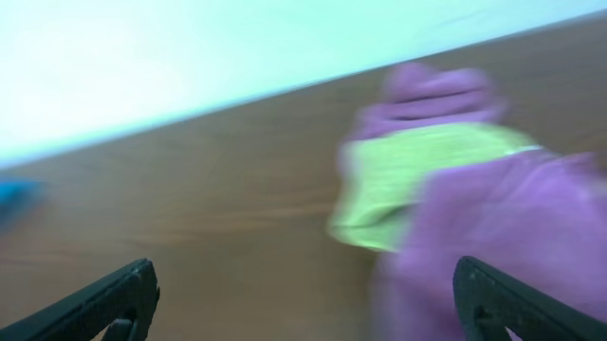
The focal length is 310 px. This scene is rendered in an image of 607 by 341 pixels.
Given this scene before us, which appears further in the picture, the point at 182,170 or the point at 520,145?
the point at 182,170

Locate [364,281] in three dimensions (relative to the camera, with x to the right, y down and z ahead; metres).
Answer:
(0.056, 0.098, 0.267)

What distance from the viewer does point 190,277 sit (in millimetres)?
322

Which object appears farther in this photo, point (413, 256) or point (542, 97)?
point (542, 97)

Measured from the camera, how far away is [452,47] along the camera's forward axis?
0.565 m

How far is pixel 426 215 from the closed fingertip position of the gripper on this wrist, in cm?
17.6

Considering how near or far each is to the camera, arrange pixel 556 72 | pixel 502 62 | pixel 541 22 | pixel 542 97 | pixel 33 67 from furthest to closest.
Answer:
1. pixel 33 67
2. pixel 541 22
3. pixel 502 62
4. pixel 556 72
5. pixel 542 97

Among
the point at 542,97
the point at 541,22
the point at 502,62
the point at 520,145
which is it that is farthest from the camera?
the point at 541,22

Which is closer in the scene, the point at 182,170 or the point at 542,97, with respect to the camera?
the point at 542,97

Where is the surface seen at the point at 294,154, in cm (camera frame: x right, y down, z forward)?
(-0.9, -2.0, 43.7)

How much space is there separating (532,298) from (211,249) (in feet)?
1.054

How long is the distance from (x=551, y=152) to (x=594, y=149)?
0.119 feet

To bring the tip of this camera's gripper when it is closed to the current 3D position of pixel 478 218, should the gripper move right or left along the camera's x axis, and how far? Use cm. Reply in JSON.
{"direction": "right", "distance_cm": 11.9}

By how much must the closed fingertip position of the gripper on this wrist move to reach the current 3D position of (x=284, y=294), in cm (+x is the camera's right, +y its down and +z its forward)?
(-1.5, 7.9, 18.5)

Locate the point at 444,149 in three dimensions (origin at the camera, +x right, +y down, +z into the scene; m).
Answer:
(0.126, -0.017, 0.269)

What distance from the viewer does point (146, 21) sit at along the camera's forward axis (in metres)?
0.580

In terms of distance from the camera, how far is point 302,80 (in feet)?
2.038

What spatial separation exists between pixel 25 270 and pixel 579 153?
0.669m

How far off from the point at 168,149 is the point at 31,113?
420mm

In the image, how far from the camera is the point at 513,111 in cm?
38.3

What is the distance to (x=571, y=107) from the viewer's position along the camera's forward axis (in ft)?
1.179

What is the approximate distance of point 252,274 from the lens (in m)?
0.305

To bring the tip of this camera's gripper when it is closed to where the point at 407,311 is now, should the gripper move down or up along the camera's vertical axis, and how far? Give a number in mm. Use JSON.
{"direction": "down", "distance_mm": 69}

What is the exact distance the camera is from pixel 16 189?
21.84 inches

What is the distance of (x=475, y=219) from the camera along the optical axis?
0.207 m

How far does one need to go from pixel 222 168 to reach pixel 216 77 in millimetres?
259

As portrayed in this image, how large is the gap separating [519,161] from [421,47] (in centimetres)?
39.8
